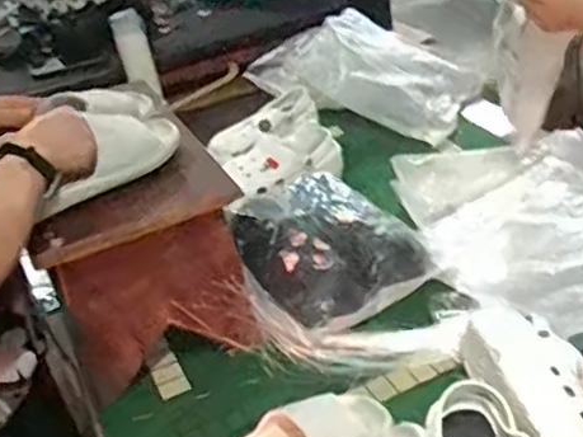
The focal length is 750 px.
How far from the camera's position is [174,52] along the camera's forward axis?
1.63 metres

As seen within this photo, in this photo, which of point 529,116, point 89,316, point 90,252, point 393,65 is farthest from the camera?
point 393,65

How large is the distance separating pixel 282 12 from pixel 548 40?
863 millimetres

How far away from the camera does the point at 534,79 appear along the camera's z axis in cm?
113.8

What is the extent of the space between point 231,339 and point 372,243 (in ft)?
0.78

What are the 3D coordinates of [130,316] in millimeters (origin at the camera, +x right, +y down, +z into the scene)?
(-202, 125, 957)

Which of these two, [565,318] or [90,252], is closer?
[90,252]

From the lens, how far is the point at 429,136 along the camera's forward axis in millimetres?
1416

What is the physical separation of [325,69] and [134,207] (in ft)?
2.18

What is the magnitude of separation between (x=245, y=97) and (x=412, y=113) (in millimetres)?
455

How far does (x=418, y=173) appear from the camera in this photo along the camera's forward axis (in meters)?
1.24

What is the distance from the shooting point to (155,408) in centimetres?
95.8

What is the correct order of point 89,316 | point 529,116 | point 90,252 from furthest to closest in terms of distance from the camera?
point 529,116, point 89,316, point 90,252

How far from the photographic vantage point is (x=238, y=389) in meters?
0.95

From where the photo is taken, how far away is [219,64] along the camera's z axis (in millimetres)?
1681

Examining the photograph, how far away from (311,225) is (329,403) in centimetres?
26.6

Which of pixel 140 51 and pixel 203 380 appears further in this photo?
pixel 140 51

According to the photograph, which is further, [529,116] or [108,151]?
[529,116]

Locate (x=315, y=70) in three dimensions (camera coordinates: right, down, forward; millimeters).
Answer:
(49, -282, 1448)

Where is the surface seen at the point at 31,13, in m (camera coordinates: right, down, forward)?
(-0.594, -0.469, 1.786)

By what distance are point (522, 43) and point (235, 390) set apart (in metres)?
0.66

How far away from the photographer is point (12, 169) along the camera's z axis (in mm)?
770

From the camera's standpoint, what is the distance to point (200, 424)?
933mm
